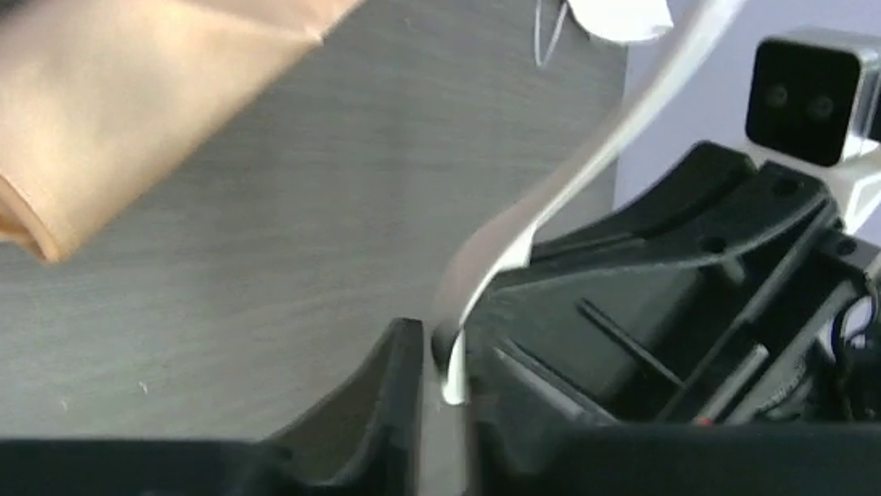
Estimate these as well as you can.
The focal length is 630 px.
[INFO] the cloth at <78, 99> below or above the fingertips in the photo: above
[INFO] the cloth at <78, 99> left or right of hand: left
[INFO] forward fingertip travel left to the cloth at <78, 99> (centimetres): 9.8
